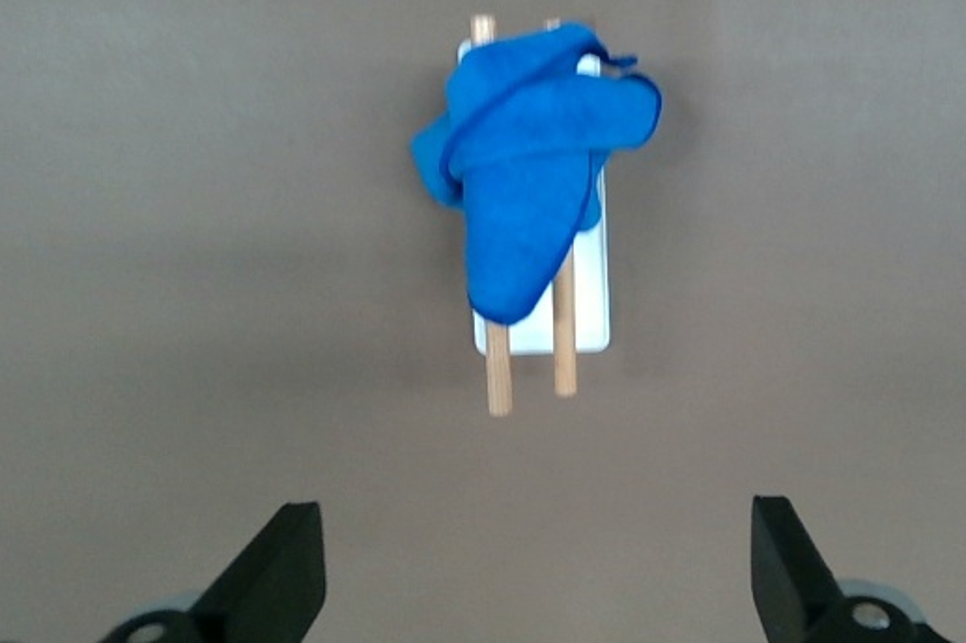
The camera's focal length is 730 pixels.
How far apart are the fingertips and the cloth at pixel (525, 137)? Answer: 28.0 centimeters
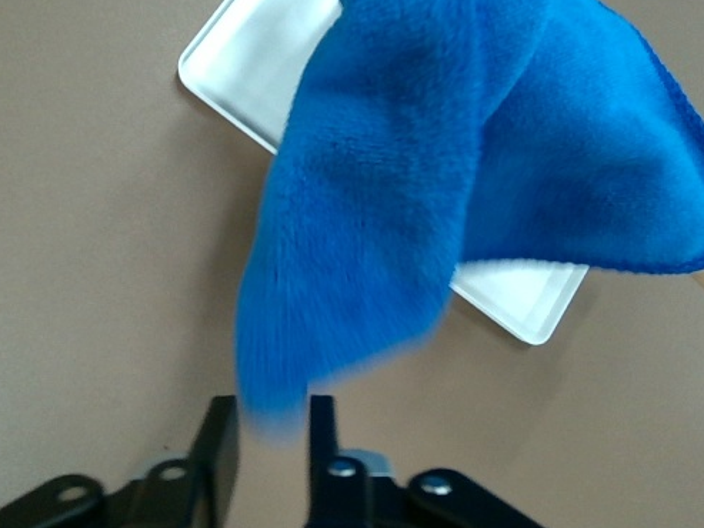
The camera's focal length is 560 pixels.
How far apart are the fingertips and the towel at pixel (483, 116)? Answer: 10.7 centimeters
